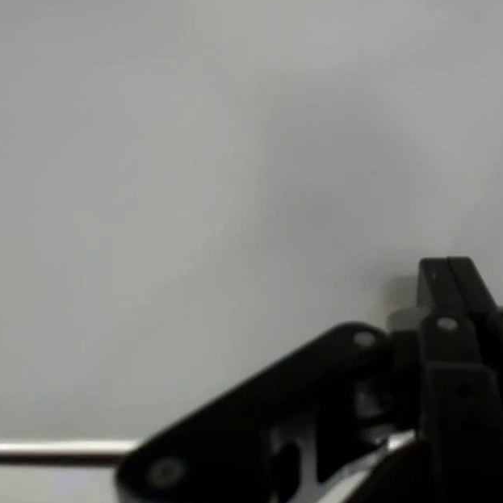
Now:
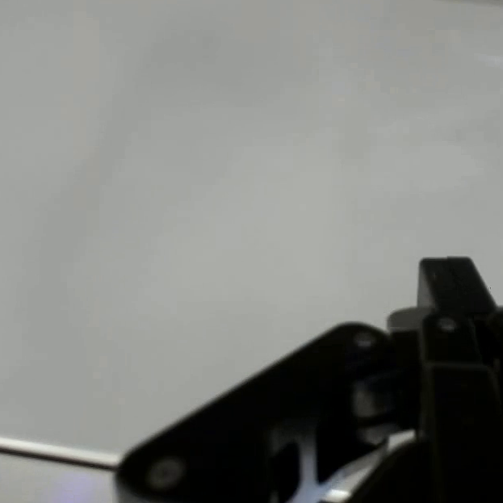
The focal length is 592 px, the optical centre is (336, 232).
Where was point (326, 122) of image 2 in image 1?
[264, 28]
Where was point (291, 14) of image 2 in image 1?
out of view
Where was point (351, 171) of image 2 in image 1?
[299, 83]
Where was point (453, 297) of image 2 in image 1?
on the gripper
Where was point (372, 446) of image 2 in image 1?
on the gripper
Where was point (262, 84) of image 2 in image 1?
out of view
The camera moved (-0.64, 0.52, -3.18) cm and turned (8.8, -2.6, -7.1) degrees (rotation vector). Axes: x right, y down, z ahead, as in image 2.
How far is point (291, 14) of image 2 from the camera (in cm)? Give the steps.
Match in image 1: out of view, so can't triangulate
Depth by eye ≈ 38.9 cm
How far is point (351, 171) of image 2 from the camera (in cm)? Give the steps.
Match in image 1: (299, 83)
Lens distortion: small
Corrected for the turn = (299, 83) rotated by (-8.8, 2.6, 7.1) degrees = (339, 175)
Shift in x = 339 - 351 = -12 px
Pixels from centre = 339 - 336 = 3 px
Depth = (focal length * move right - pixels from centre * move ahead) / shift = (592 * (-0.64) - 3 * (-3.18)) / (-12) = (-378.88 - (-9.54)) / (-12) = -369.34 / (-12) = 30.8 cm
